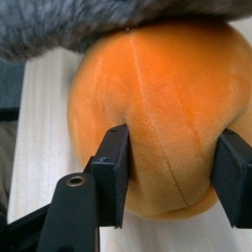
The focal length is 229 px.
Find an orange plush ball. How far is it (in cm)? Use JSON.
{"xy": [171, 105], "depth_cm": 8.3}
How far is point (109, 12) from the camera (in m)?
0.10
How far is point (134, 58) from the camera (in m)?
0.09
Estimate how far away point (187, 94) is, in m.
0.08
